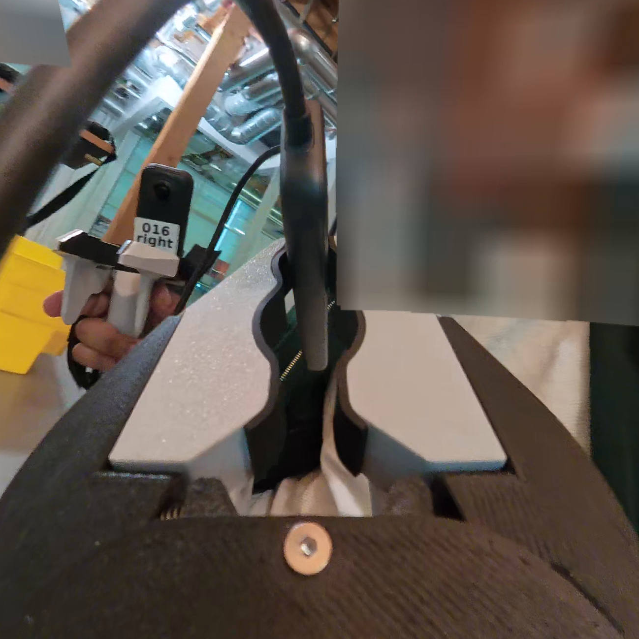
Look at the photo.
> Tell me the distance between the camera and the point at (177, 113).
In this image, the depth of the point at (177, 113) is roughly 268.1 cm.
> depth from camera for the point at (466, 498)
The point at (466, 498) sits 6.3 cm from the camera.
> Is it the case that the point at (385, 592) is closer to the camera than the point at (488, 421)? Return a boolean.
true
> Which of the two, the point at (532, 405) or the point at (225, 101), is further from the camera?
Of the point at (532, 405) and the point at (225, 101), the camera is farther from the point at (225, 101).
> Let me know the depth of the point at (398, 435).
The camera sees the point at (398, 435) at a depth of 7.1 cm.
